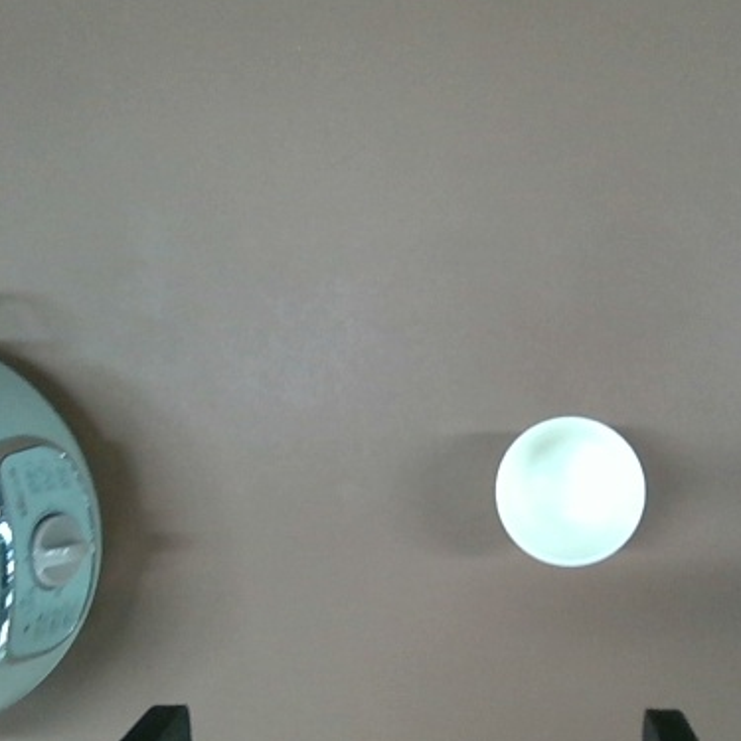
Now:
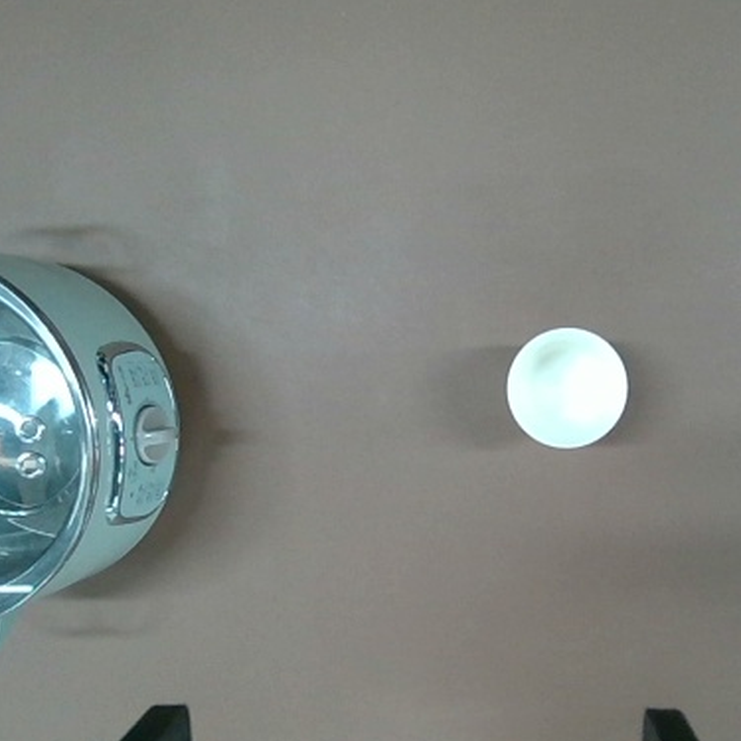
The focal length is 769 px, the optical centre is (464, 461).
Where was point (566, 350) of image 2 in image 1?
[566, 439]
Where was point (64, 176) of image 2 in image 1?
out of view
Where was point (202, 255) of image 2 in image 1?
[132, 327]
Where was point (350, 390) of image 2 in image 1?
[309, 485]
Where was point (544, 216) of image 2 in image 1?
[538, 278]
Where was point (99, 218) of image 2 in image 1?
[12, 284]
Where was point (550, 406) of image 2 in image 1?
[549, 507]
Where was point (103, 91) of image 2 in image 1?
[18, 138]
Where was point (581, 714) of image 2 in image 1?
out of view
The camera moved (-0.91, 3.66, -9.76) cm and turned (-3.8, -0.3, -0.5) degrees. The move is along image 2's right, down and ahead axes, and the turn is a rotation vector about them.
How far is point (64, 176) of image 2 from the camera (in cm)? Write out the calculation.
In image 1: out of view, so can't triangulate
Depth ~ 57.8 cm
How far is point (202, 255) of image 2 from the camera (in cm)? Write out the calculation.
In image 1: (132, 327)
Lens distortion: small
Corrected for the turn = (132, 327) rotated by (3.8, 0.3, 0.5) degrees = (134, 271)
Shift in x = 134 - 202 = -68 px
Pixels from centre = 134 - 464 = -330 px
Depth = (focal length * move right - pixels from centre * move ahead) / shift = (769 * (-0.91) - (-330) * (-9.76)) / (-68) = (-699.79 - 3220.8) / (-68) = -3920.59 / (-68) = 57.7 cm
